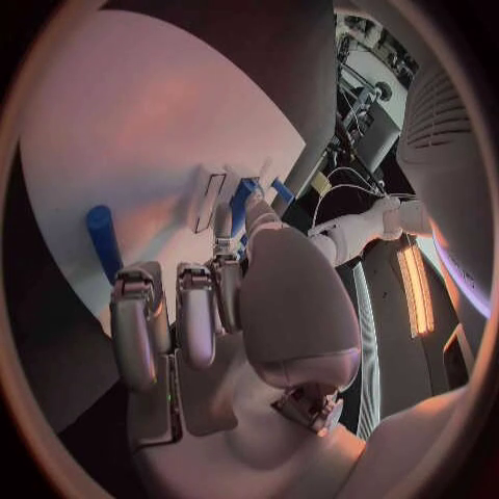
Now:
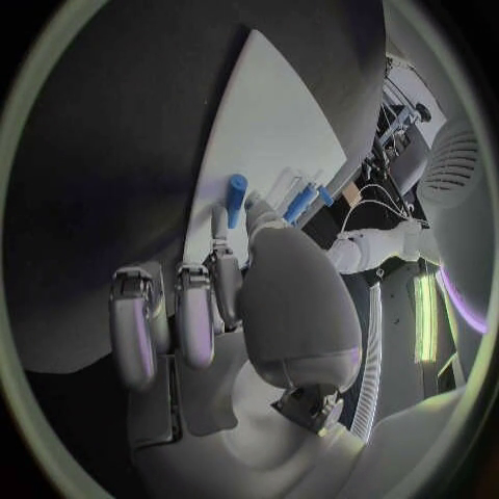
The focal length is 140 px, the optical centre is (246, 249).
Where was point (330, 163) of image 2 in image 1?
[281, 150]
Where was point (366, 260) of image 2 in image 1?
[343, 252]
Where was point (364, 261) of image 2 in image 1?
[341, 254]
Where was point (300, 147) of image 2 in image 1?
[213, 130]
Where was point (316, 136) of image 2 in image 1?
[240, 110]
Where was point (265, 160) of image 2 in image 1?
[145, 169]
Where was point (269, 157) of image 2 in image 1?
[151, 162]
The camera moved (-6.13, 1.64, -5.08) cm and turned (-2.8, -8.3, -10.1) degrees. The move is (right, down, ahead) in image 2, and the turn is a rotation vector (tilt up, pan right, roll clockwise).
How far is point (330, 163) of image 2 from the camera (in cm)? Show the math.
In image 1: (281, 150)
Lens distortion: too large to triangulate
Depth ≈ 23.5 cm
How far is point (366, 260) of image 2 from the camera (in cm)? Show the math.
In image 1: (343, 252)
Lens distortion: too large to triangulate
Depth ≈ 35.5 cm
